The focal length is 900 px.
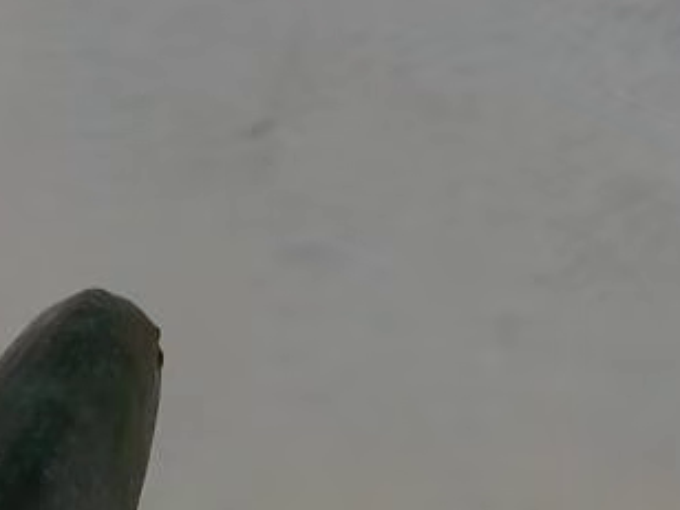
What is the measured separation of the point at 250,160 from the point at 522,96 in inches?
2.69

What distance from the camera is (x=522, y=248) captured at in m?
0.19

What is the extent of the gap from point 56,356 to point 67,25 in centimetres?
16.6

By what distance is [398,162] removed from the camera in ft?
0.64

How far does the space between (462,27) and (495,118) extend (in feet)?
0.06

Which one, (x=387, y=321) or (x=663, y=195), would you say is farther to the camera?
(x=387, y=321)

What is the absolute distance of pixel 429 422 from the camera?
0.689ft

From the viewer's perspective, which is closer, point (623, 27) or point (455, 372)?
point (623, 27)

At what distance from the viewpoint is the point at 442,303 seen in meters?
0.20

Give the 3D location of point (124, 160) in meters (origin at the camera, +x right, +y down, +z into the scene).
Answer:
(-0.054, -0.024, 0.233)

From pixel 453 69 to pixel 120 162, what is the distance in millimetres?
95

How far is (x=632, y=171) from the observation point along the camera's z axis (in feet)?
0.56

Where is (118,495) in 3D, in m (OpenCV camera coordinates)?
(-0.021, 0.023, 0.084)

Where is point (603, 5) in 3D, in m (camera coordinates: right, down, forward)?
(0.048, -0.045, 0.165)

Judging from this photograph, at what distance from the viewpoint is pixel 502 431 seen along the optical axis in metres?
0.20

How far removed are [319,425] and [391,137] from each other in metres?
0.08

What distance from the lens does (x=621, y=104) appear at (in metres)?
0.17

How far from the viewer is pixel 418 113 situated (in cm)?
18.9

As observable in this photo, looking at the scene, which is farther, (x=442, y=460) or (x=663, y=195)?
(x=442, y=460)

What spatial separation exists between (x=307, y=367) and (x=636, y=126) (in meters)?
0.10

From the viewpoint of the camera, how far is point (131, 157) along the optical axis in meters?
0.23

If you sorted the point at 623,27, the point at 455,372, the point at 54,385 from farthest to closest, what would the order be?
the point at 455,372, the point at 623,27, the point at 54,385

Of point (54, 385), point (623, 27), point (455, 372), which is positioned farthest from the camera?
point (455, 372)
